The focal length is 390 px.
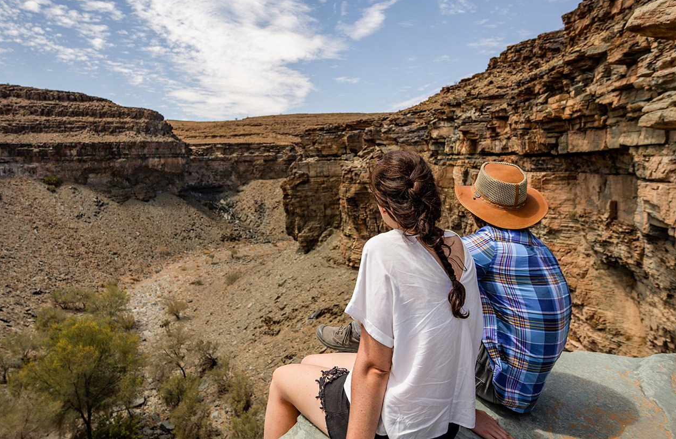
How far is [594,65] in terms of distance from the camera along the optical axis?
643 cm

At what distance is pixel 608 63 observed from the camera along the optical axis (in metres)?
5.76

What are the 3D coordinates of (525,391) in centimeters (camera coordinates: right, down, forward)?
(111, 103, 243)

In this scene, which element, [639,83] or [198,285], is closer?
[639,83]

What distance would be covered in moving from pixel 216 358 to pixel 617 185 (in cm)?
1098

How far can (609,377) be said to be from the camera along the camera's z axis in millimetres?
3086

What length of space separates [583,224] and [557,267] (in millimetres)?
5588

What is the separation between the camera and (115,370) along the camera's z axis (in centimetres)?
939

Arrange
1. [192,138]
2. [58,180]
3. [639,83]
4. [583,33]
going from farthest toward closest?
[192,138] > [58,180] > [583,33] > [639,83]

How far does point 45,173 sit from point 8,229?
380 inches

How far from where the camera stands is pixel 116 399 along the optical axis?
29.7 ft

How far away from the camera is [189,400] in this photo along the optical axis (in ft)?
30.0

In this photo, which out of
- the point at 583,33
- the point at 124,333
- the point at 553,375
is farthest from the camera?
the point at 124,333

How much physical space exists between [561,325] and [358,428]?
1383 millimetres

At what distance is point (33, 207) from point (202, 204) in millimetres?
13701

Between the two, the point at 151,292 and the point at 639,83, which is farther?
the point at 151,292

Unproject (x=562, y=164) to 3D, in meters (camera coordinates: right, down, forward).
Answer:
(4.09, -1.02, 7.43)

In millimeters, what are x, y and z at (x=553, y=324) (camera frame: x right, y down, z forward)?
(1231, 603, 2346)

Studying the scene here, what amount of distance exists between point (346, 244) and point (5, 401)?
33.9ft

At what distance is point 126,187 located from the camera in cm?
3241

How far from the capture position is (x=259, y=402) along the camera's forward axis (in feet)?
29.9

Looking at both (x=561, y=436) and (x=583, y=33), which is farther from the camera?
(x=583, y=33)

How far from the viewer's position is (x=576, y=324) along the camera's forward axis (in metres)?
7.36
